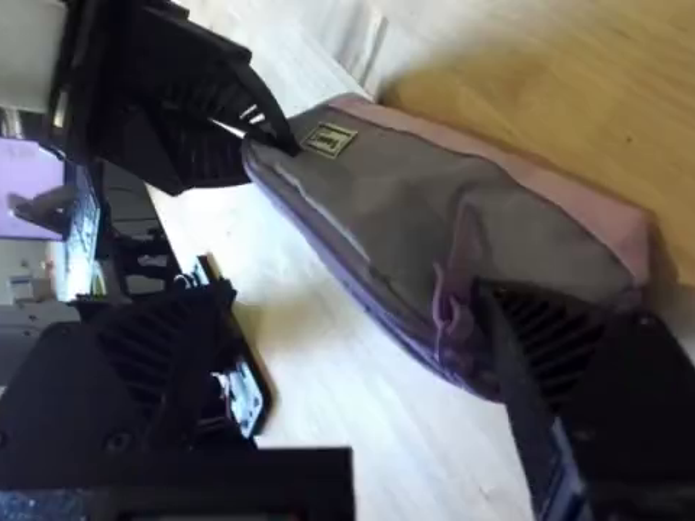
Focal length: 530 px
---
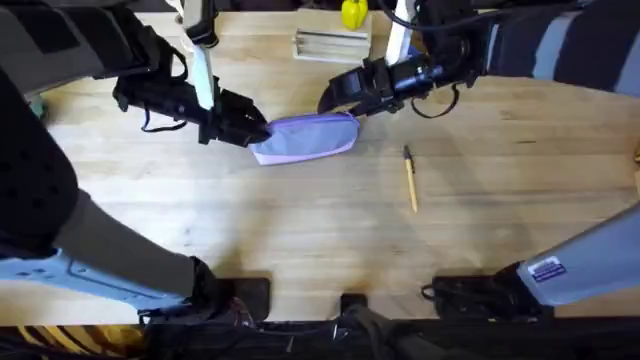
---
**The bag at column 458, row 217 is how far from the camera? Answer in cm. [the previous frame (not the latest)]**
20.8 centimeters, roughly.

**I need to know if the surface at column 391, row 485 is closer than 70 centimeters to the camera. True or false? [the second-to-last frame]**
True

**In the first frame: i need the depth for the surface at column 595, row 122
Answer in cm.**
It's roughly 23.1 centimeters from the lens.

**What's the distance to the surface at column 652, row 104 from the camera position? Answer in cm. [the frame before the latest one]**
I'd say 21.2 centimeters.

